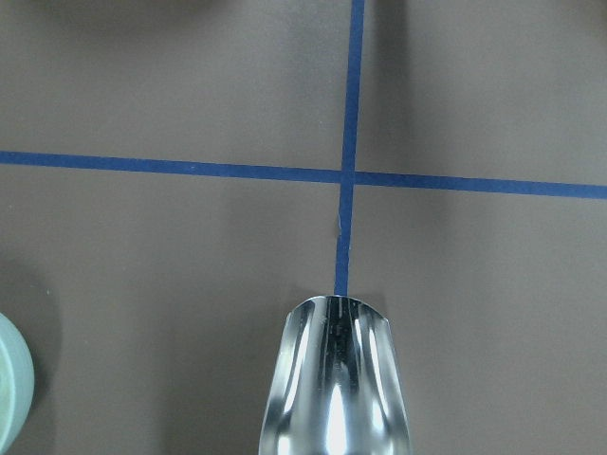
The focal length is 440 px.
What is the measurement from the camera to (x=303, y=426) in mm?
290

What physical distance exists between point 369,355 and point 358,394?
2.7 centimetres

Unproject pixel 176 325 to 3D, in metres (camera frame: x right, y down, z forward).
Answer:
(-0.096, 0.074, 0.328)

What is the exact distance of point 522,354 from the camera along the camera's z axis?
12.60 inches

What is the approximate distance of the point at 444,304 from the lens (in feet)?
1.063

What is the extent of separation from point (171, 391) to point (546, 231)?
30.3 centimetres

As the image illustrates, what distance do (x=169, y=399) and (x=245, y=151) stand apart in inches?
7.64

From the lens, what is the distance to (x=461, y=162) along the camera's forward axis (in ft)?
1.087

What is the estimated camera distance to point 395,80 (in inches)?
13.30

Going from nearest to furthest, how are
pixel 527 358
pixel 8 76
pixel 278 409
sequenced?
1. pixel 278 409
2. pixel 527 358
3. pixel 8 76

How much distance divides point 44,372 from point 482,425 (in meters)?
0.326

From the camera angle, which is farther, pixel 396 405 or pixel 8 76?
pixel 8 76

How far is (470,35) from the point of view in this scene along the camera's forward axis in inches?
13.34

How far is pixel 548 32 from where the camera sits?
337 mm

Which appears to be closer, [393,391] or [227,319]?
[393,391]

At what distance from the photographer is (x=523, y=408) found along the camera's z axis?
1.039 feet

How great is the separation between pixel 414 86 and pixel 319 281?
0.544 feet

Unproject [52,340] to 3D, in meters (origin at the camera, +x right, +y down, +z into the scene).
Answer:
(-0.190, 0.086, 0.329)

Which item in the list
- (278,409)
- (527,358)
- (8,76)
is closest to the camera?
(278,409)

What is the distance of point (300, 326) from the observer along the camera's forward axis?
310 millimetres

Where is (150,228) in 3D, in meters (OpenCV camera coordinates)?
(-0.118, 0.002, 0.334)

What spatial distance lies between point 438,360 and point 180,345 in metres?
0.191
